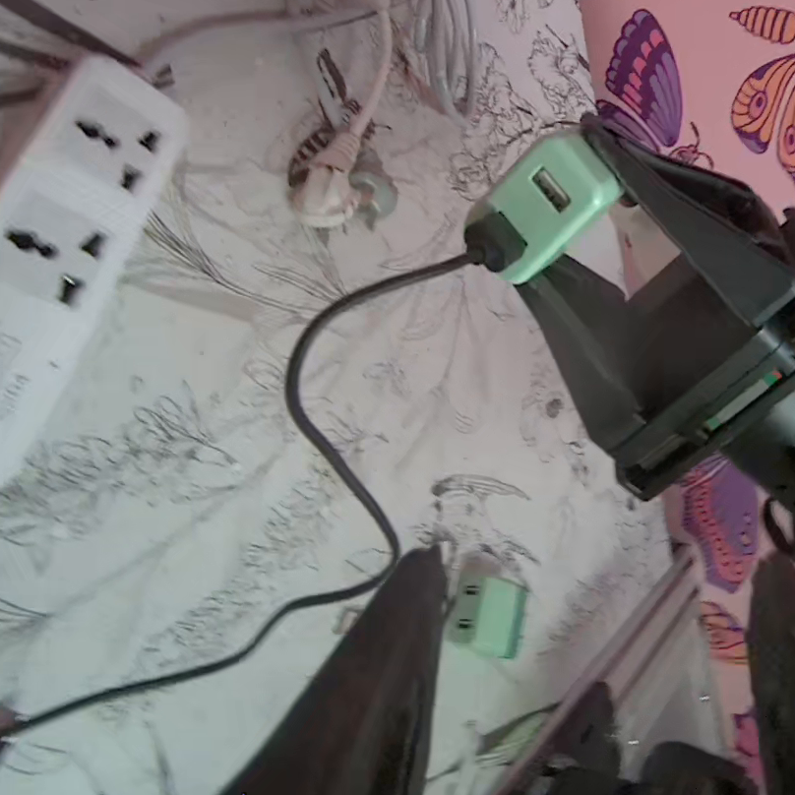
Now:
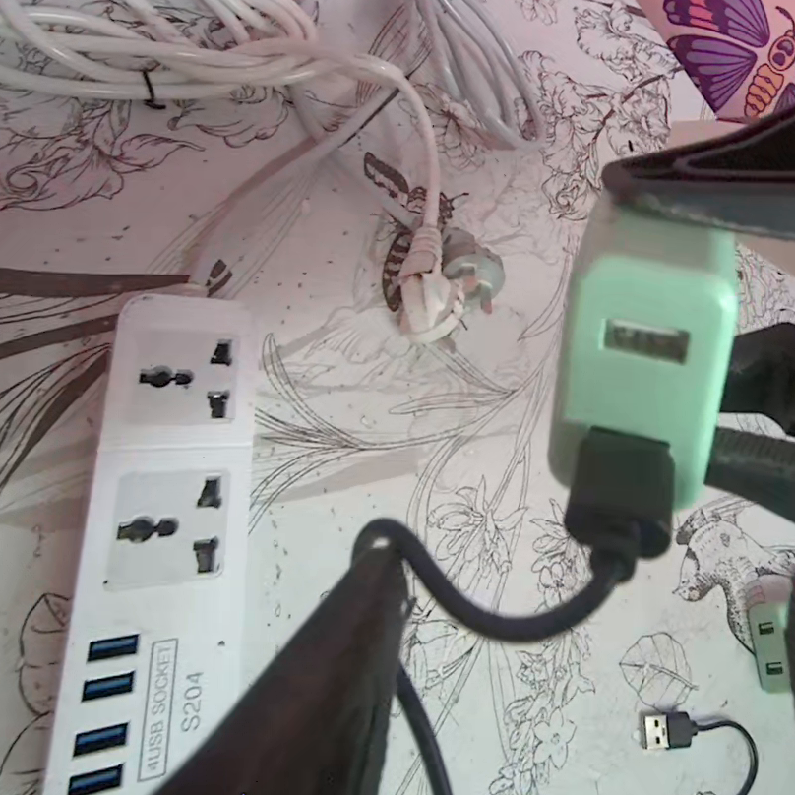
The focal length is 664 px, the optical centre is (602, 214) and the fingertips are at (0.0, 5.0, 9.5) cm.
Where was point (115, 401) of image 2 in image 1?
[49, 129]
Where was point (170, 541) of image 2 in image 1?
[46, 263]
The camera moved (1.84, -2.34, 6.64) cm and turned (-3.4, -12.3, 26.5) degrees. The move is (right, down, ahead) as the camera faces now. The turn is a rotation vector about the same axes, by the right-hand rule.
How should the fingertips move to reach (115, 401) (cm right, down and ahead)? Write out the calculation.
Same point in image 1: (49, 129)
Lens distortion: small
With the camera's turn undone = (49, 129) rotated by (3.4, 12.3, -26.5) degrees = (262, 296)
Disparity in x = 262 - 115 = 147 px
Pixels from centre = 262 - 602 = -340 px
Depth = (focal length * move right - pixels from centre * move ahead) / disparity = (664 * 1.84 - (-340) * 6.64) / 147 = (1221.76 - (-2257.6)) / 147 = 3479.36 / 147 = 23.7 cm
Right of the camera ~ -17.3 cm
Down from the camera ~ 6.3 cm
From the fingertips = (right, down, depth) - fingertips = (-17.3, 6.3, 23.7) - (0.0, 5.0, 9.5) = (-17.3, 1.3, 14.2) cm
Between the fingers? no
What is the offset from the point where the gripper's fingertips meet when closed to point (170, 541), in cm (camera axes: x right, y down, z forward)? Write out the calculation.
Same point in image 1: (46, 263)
Lens distortion: small
With the camera's turn undone = (46, 263) rotated by (3.4, 12.3, -26.5) degrees = (312, 401)
Disparity in x = 312 - 170 = 142 px
Pixels from centre = 312 - 602 = -290 px
Depth = (focal length * move right - pixels from centre * move ahead) / disparity = (664 * 1.84 - (-290) * 6.64) / 142 = (1221.76 - (-1925.6)) / 142 = 3147.36 / 142 = 22.2 cm
Right of the camera ~ -14.4 cm
Down from the camera ~ 10.3 cm
From the fingertips = (right, down, depth) - fingertips = (-14.4, 10.3, 22.2) - (0.0, 5.0, 9.5) = (-14.4, 5.3, 12.7) cm
Between the fingers? no
